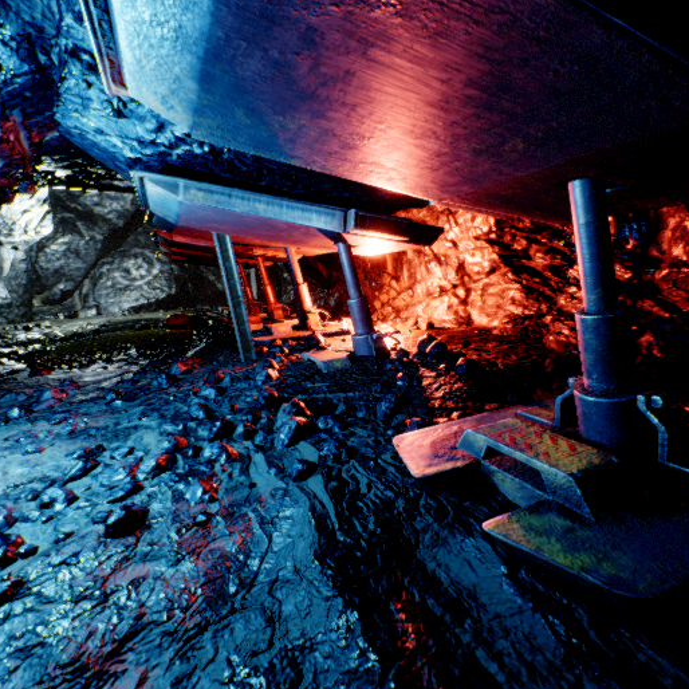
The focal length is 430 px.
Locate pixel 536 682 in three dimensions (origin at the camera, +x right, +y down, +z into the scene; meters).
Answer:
(0.59, 1.04, 1.31)

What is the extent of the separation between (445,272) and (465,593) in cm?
602

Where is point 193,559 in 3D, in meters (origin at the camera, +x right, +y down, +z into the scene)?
(-0.72, 1.02, 2.08)

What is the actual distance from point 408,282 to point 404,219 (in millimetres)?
3903

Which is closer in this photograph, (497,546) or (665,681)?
(665,681)

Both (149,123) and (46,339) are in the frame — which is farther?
(46,339)

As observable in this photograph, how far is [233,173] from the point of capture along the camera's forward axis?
12.3 ft

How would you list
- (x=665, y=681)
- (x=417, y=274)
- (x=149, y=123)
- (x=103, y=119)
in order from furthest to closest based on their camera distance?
(x=417, y=274), (x=103, y=119), (x=149, y=123), (x=665, y=681)

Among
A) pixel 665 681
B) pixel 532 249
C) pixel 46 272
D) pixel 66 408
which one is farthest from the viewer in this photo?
pixel 46 272

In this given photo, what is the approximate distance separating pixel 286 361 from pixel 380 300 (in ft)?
13.6

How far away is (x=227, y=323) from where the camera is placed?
10.3 meters

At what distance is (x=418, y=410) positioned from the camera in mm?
3578

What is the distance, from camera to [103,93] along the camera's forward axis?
3154 millimetres

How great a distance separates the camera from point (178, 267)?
773 inches

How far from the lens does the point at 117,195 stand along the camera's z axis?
18.5 metres

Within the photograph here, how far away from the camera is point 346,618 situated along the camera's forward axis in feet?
5.24

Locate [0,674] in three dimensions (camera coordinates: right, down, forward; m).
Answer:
(-1.22, 1.17, 1.58)

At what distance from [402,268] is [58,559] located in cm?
709

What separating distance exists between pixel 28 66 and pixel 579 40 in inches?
204

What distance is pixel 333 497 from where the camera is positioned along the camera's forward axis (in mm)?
2429

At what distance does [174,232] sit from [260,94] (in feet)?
20.7

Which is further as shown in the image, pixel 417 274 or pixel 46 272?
pixel 46 272

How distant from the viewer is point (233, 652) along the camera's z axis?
155cm
